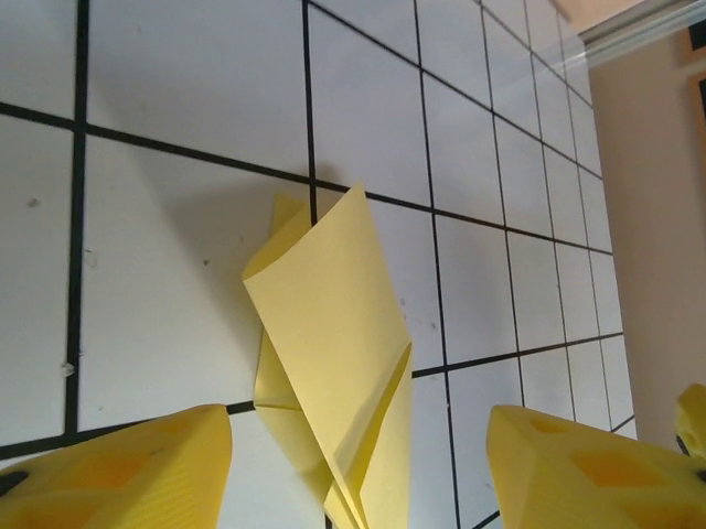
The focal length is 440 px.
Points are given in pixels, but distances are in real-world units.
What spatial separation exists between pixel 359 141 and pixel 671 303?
534mm

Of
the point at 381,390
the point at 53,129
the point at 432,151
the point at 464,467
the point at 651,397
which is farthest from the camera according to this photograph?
the point at 651,397

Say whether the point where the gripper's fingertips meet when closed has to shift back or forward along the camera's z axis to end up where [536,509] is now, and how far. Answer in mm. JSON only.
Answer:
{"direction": "back", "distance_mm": 22}

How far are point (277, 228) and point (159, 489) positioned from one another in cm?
14.2

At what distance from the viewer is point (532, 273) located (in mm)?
377

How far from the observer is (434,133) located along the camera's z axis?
297 millimetres

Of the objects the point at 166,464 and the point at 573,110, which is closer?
the point at 166,464

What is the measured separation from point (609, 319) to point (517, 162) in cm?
25.3

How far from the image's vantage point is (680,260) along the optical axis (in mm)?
558

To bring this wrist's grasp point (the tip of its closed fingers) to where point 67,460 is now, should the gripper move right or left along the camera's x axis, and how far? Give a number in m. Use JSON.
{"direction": "left", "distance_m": 0.046}

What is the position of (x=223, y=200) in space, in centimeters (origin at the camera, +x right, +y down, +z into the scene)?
(-5.2, -2.7, 17.8)

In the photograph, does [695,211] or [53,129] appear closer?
[53,129]

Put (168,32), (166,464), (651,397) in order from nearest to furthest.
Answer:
(166,464), (168,32), (651,397)

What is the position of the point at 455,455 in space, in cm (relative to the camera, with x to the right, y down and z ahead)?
(6.3, 11.5, 26.4)

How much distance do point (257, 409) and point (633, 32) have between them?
71.1 centimetres

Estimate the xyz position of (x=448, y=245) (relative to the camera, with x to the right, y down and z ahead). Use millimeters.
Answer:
(65, -15, 290)

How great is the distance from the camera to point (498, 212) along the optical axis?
1.139 ft

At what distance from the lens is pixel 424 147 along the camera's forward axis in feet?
0.937

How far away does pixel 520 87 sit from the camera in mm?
415

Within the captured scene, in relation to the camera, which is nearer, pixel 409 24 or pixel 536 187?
pixel 409 24

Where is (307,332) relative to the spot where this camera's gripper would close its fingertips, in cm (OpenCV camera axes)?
(-1.8, -0.9, 7.2)

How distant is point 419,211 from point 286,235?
11.1 cm

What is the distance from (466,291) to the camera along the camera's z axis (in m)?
0.297

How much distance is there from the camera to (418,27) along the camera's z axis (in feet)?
0.989

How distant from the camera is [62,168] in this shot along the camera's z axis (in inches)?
5.48

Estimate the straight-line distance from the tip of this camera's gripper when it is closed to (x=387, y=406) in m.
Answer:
0.121

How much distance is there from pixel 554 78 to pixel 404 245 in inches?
14.38
